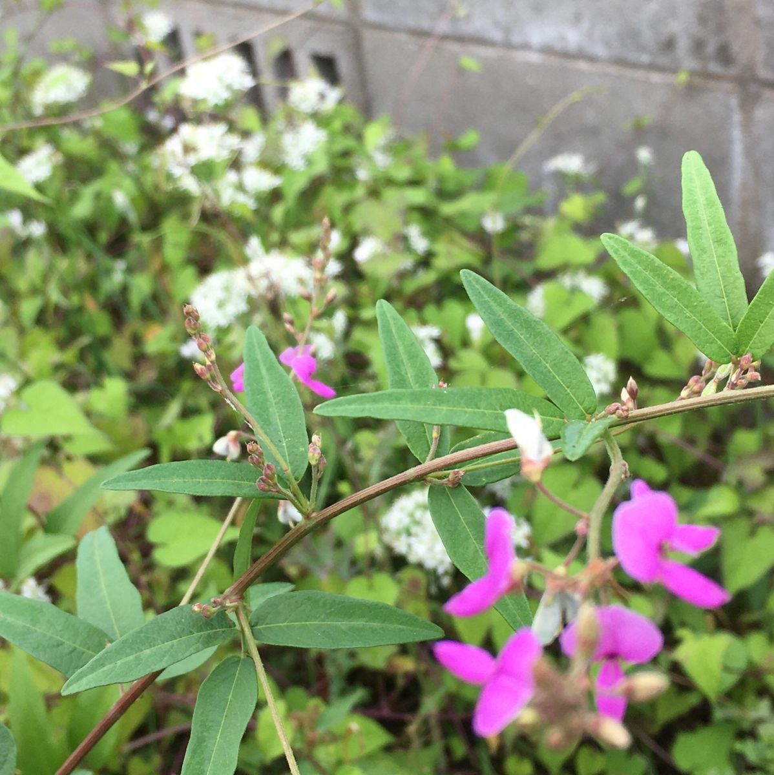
Query: Depth of the pink flower at (654, 541) from the viewer in centimetres? Number only.
Result: 14.2
Query: Depth of the pink petal at (643, 532) from the viewer in centimetres? Number only.
Result: 14.1
Query: Depth of the small green leaflet at (447, 406) from the viewer in centimetres? Number only.
Result: 17.2
